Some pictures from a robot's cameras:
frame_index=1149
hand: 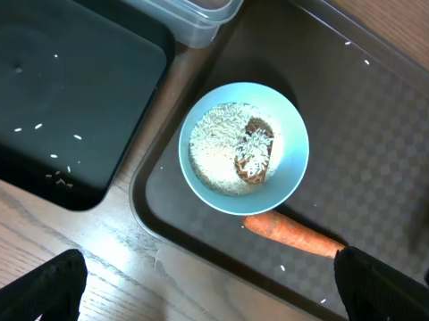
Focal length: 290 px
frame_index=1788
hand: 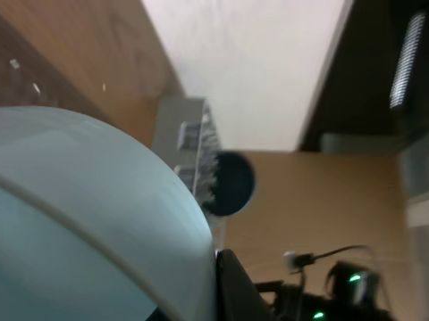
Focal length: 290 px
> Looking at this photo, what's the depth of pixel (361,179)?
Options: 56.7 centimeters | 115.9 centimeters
115.9 centimeters
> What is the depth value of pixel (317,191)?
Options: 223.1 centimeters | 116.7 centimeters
116.7 centimeters
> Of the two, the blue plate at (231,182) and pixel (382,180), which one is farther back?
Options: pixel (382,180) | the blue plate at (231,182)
pixel (382,180)
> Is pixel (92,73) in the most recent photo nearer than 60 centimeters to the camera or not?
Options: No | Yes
Yes
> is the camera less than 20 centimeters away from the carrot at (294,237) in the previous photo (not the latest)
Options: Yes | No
No
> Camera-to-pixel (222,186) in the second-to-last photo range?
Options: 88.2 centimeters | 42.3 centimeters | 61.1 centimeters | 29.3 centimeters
29.3 centimeters
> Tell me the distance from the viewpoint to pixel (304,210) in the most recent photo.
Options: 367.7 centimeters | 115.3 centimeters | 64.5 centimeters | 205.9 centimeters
115.3 centimeters
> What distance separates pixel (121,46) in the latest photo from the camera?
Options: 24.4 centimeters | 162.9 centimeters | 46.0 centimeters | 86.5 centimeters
46.0 centimeters
